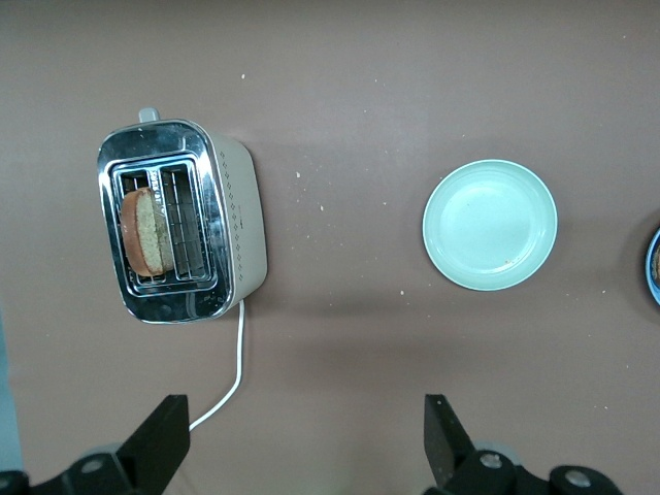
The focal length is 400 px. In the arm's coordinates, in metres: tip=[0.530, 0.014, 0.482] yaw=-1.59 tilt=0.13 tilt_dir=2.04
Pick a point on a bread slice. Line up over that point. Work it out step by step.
Bread slice: at (145, 236)
Where the gripper would land: (362, 245)
Offset right in the picture ≈ -0.235 m
Offset up in the picture ≈ 0.040 m
Picture right, in the arm's axes = (cos(yaw), sin(yaw)) = (cos(-1.59), sin(-1.59)) = (-0.019, -1.000)
Picture up, in the arm's axes = (-sin(yaw), cos(yaw)) = (1.000, -0.019)
Move = offset right × picture right + offset up × picture up = -0.235 × (-0.019, -1.000) + 0.040 × (1.000, -0.019) = (0.044, 0.234) m
New position = tip + move = (0.530, 0.014) + (0.044, 0.234) = (0.574, 0.248) m
Distance to move = √(0.044² + 0.234²) = 0.238 m
Lined up before the move (within 0.02 m)? 0.238 ≥ 0.02, so no
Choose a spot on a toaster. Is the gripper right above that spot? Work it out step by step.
Toaster: at (200, 177)
Where the gripper would land: (362, 245)
Offset right in the picture ≈ -0.181 m
Offset up in the picture ≈ 0.106 m
Picture right, in the arm's axes = (cos(yaw), sin(yaw)) = (cos(-1.59), sin(-1.59)) = (-0.019, -1.000)
Picture up, in the arm's axes = (-sin(yaw), cos(yaw)) = (1.000, -0.019)
Move = offset right × picture right + offset up × picture up = -0.181 × (-0.019, -1.000) + 0.106 × (1.000, -0.019) = (0.109, 0.179) m
New position = tip + move = (0.530, 0.014) + (0.109, 0.179) = (0.639, 0.193) m
Distance to move = √(0.109² + 0.179²) = 0.210 m
Lined up (within 0.02 m)? 0.210 ≥ 0.02, so no
